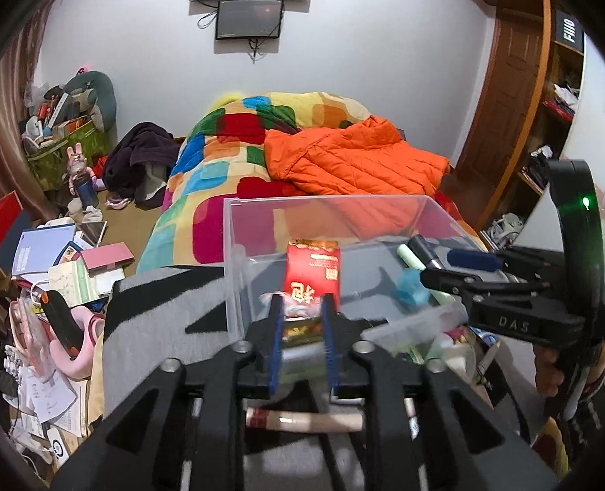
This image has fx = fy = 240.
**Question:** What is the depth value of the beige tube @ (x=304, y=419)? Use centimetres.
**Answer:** Roughly 13.5 centimetres from the viewpoint.

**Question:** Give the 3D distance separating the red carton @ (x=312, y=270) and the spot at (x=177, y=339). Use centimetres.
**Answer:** approx 14.4 centimetres

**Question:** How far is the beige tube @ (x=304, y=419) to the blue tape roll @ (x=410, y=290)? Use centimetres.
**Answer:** Roughly 16.1 centimetres.

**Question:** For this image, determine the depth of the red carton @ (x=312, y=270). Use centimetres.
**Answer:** It's roughly 23.5 centimetres from the lens.

